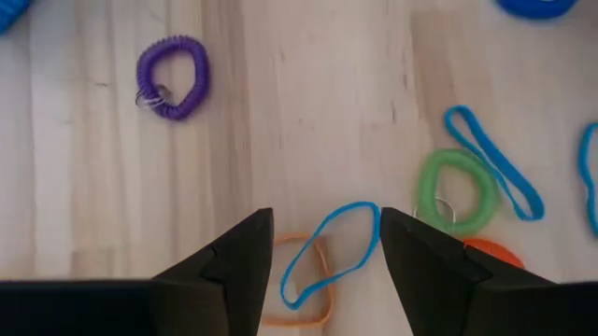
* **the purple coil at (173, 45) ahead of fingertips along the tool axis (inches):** 4.4
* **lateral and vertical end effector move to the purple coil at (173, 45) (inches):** left: 3.6, up: 2.6
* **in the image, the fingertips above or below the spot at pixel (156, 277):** above
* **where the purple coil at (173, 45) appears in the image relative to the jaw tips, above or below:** above
